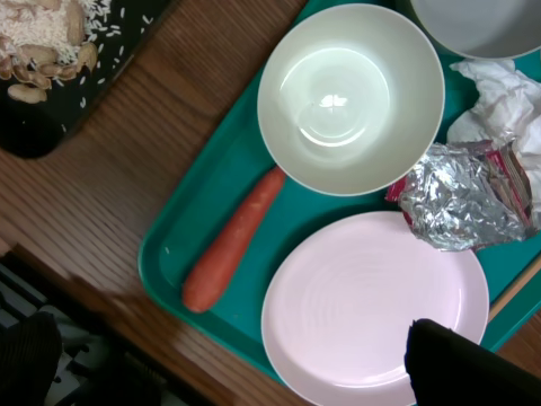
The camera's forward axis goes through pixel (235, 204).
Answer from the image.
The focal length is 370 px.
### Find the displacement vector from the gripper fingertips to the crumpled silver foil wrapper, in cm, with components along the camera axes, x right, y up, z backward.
(15.6, 3.9, -15.5)

